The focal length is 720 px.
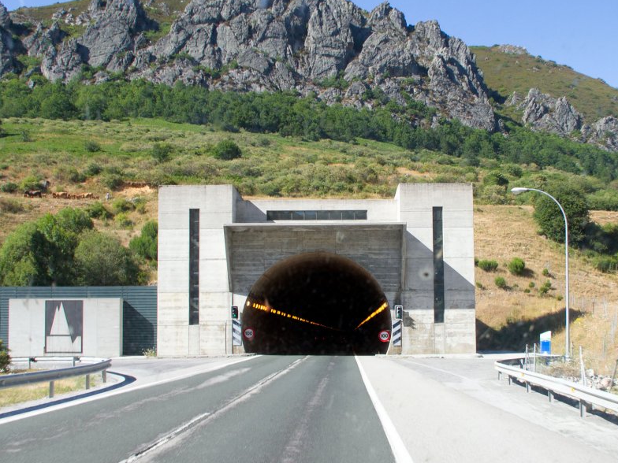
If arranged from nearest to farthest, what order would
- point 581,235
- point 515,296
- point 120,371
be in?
point 120,371, point 515,296, point 581,235

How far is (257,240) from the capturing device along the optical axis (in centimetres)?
3978

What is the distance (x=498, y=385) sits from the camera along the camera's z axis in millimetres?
19268

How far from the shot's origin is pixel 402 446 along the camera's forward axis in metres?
9.45

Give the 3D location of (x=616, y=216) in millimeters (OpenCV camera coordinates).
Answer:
(32748, -1540, 77419)

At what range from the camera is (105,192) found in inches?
3062

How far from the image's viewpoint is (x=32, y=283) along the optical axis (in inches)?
2026

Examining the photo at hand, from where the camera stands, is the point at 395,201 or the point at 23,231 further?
the point at 23,231

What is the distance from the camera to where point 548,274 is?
199ft

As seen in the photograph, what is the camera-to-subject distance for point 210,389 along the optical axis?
1744 centimetres

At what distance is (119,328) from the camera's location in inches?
1482

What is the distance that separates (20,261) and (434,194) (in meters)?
30.7

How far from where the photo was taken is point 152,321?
3906cm

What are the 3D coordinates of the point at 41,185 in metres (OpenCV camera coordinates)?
(-29.04, -5.01, 77.10)

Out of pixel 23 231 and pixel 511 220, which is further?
pixel 511 220

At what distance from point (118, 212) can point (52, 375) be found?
59378mm

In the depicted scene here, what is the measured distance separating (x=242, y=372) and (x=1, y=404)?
36.6 ft

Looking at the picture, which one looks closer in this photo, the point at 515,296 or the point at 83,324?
the point at 83,324

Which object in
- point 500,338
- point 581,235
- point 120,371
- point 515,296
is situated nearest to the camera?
point 120,371

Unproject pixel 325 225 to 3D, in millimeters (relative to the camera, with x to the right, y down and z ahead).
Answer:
(855, -310, 38053)

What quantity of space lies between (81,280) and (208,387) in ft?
133

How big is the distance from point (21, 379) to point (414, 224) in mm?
27555

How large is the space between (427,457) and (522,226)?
224 ft
